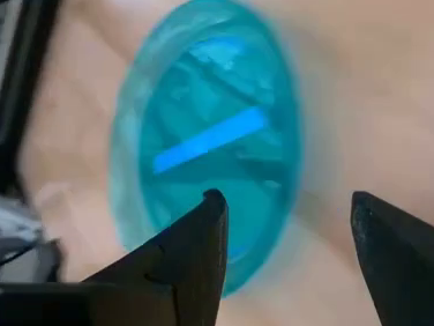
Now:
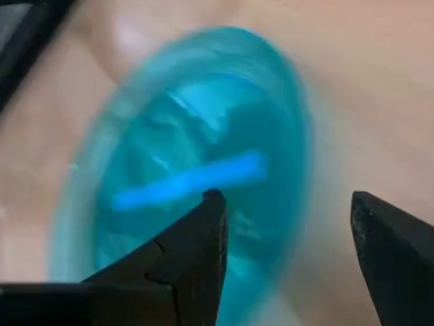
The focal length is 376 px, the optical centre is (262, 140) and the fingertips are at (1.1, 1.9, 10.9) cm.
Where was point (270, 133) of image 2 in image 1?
[266, 90]
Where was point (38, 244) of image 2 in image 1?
[104, 210]
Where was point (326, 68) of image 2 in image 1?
[303, 21]
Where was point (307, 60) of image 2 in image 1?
[286, 15]
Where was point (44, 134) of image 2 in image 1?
[77, 115]
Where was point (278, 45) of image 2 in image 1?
[258, 3]
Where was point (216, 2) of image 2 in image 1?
out of view
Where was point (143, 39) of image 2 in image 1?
[139, 9]
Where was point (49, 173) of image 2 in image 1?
[92, 150]
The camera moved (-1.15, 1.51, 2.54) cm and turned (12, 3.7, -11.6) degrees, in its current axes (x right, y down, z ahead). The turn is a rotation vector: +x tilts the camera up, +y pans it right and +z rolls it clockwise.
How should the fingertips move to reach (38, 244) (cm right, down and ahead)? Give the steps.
Same point in image 1: (104, 210)
Lens distortion: small, but the parallax is too slight for a reliable depth
Depth by eye ≈ 23.0 cm
Right of the camera ≈ -13.9 cm
Down from the camera ≈ 6.4 cm
From the fingertips = (right, down, depth) − fingertips = (-13.9, 6.4, 23.0) − (1.1, 1.9, 10.9) = (-15.0, 4.5, 12.1) cm
Between the fingers? no
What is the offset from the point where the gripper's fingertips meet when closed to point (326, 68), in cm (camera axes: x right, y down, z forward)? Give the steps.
Same point in image 1: (303, 21)
Lens distortion: small
Without the rotation = (303, 21) rotated by (-12, -3.7, 11.6) degrees = (292, 111)
Disparity in y = 111 − 68 = 43 px
Pixels from centre = 111 − 140 = -29 px
Depth = (focal length × move down − pixels from centre × move ahead) / disparity = (376 × 1.51 − (-29) × 2.54) / 43 = (567.76 − (-73.66)) / 43 = 641.42 / 43 = 14.9 cm
Right of the camera = (x − centre x) × depth / focal length = (326 − 262) × 14.9 / 376 = 2.5 cm
Down from the camera = (y − centre y) × depth / focal length = (68 − 140) × 14.9 / 376 = -2.9 cm
From the fingertips = (right, down, depth) − fingertips = (2.5, -2.9, 14.9) − (1.1, 1.9, 10.9) = (1.4, -4.8, 4.0) cm
Between the fingers? no
